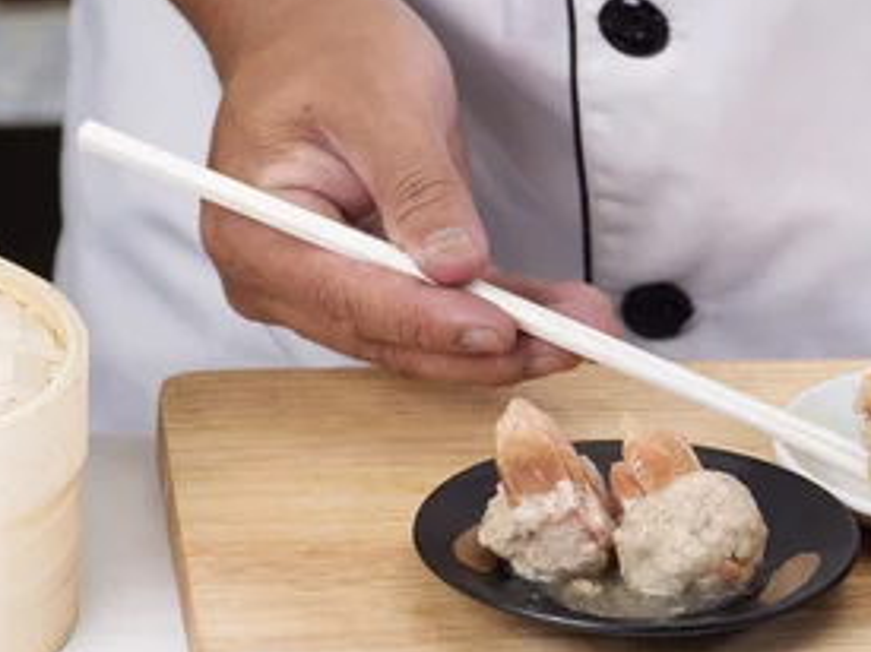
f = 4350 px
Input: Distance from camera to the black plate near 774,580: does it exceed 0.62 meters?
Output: Yes
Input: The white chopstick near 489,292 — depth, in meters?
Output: 1.257 meters
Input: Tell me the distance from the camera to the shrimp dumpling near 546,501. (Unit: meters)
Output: 1.165 meters
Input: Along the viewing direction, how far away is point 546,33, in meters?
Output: 1.405 meters
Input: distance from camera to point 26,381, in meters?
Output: 1.152 meters
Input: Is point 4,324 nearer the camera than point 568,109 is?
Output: Yes
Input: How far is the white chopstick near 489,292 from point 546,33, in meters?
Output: 0.173 meters
